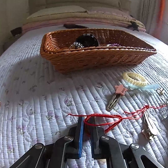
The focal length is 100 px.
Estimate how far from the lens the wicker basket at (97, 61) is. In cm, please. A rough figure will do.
approx. 19 centimeters
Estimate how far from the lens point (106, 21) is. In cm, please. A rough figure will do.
approx. 101 centimeters
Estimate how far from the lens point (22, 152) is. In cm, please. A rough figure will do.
approx. 8 centimeters
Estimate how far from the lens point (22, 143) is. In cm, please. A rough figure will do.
approx. 9 centimeters
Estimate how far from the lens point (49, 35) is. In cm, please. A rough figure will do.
approx. 25 centimeters
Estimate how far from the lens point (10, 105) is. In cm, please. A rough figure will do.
approx. 13 centimeters
